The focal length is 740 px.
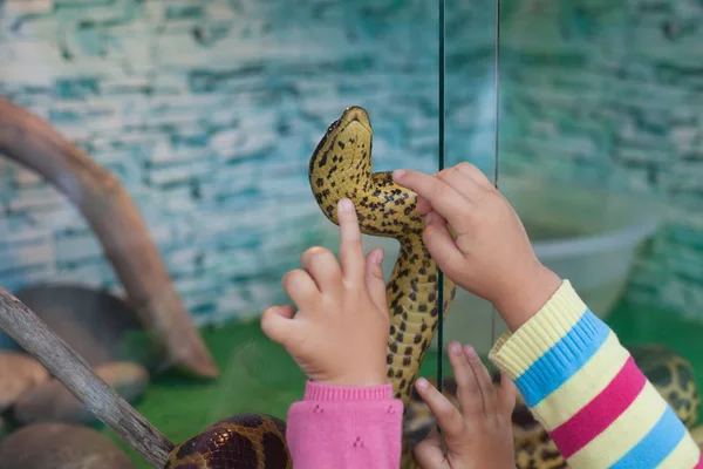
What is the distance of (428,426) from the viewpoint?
649 mm

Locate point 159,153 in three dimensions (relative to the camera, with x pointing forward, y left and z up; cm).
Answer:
(113, 29, 12)

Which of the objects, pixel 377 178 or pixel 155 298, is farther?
pixel 155 298

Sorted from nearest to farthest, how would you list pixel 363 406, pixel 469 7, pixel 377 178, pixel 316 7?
pixel 363 406, pixel 377 178, pixel 469 7, pixel 316 7

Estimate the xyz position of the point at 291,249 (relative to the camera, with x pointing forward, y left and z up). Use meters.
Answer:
(0.90, 0.07, -0.02)

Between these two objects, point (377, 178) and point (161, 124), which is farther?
point (161, 124)

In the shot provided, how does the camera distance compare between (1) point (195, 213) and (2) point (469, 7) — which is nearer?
(2) point (469, 7)

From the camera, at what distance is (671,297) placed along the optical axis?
3.69 feet

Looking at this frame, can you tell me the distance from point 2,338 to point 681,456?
36.4 inches

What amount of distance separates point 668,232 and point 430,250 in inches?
32.8

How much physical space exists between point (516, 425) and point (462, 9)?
0.39m

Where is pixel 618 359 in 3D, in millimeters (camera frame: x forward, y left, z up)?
(483, -175, -82)

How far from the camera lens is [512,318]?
1.59ft

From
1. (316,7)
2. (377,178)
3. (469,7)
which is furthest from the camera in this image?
(316,7)

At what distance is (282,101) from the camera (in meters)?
1.06

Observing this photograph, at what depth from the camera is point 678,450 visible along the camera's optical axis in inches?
19.5

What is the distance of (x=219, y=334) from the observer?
0.92 m

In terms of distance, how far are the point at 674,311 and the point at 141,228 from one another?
0.83m

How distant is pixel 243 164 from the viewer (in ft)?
3.52

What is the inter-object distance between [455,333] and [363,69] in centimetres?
44

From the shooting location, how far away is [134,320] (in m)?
1.12

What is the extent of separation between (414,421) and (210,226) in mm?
536

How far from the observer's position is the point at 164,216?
1133mm
